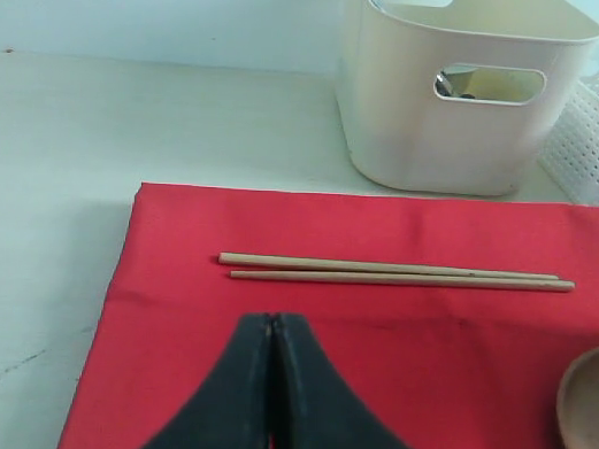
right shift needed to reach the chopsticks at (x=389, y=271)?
yes
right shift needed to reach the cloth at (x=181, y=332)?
no
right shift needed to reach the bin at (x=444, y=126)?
yes
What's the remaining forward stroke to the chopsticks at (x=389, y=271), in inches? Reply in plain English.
The along-axis distance from the fingertips to the chopsticks at (x=389, y=271) works out to 9.4 inches.
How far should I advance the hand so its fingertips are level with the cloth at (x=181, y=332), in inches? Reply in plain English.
The cloth at (x=181, y=332) lies ahead of the gripper tips, along the gripper axis, by 6.9 inches.
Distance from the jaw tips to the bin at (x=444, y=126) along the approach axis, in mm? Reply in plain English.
Depth-wise, along the approach, the bin at (x=444, y=126) lies in front of the fingers by 326 millimetres.
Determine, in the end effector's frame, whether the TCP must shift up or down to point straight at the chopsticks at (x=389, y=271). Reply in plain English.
To aim directly at the chopsticks at (x=389, y=271), the end effector must shift, in its own frame, down.
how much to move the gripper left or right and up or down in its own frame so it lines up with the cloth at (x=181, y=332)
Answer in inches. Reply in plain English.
In the gripper's frame, pointing the fingers straight at the cloth at (x=181, y=332) calls for a shift of 2.1 inches left and 4.3 inches down.
